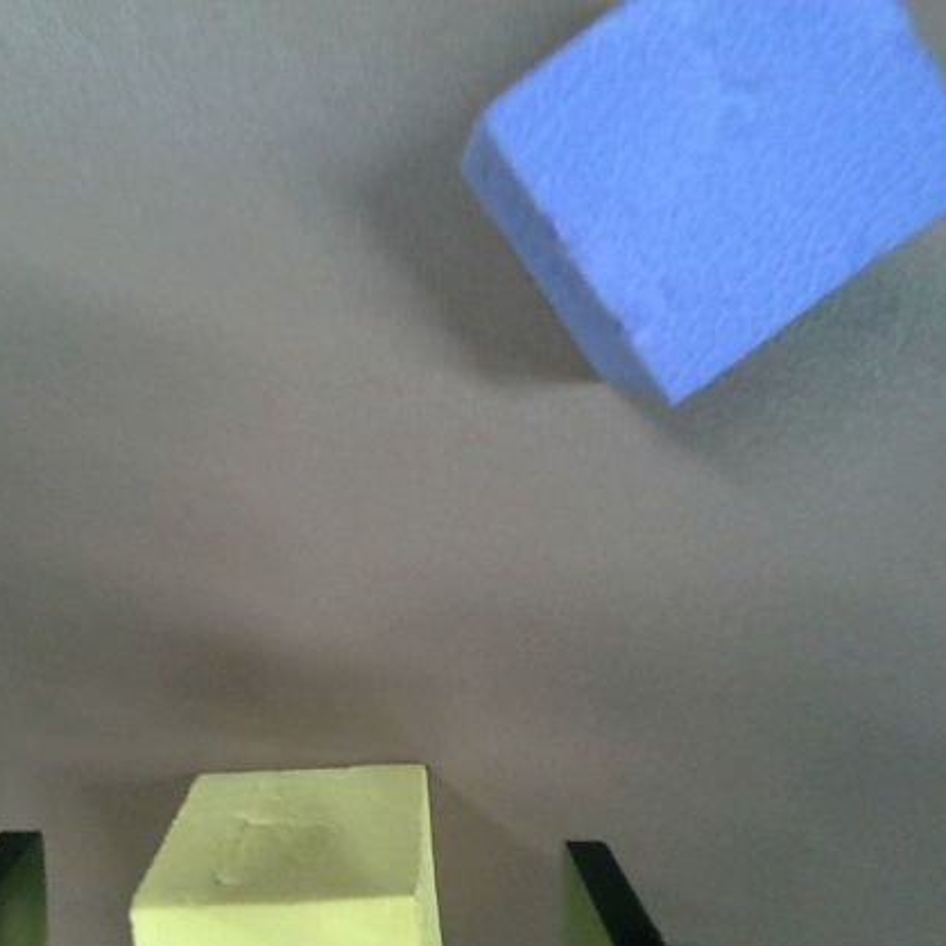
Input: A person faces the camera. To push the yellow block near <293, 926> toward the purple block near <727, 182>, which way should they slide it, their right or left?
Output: left
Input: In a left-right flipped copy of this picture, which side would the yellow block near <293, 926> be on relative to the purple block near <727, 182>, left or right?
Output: right
